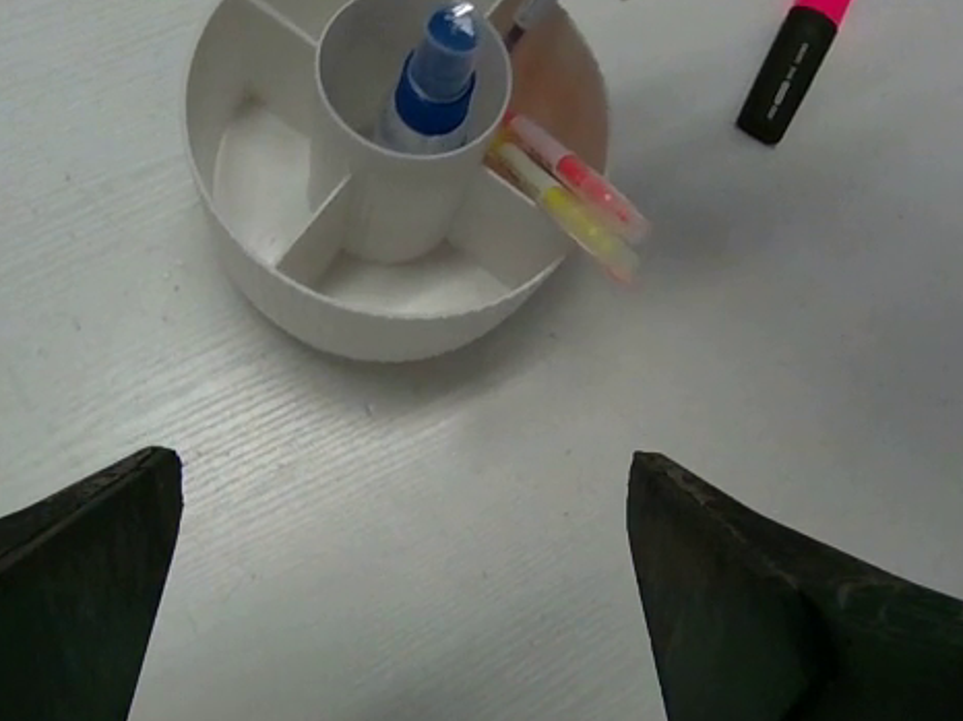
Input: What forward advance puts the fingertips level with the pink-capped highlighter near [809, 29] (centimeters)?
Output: 31.4 centimetres
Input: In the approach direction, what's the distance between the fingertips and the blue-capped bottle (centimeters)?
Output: 13.1 centimetres
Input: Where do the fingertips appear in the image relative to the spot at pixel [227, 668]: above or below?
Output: Above
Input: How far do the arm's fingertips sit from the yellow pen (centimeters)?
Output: 16.7 centimetres
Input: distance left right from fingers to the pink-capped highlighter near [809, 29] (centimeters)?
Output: Right: 19.6 centimetres
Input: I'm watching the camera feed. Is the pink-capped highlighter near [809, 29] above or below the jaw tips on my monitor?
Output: Above
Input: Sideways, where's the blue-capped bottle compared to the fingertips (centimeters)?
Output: Right: 0.3 centimetres
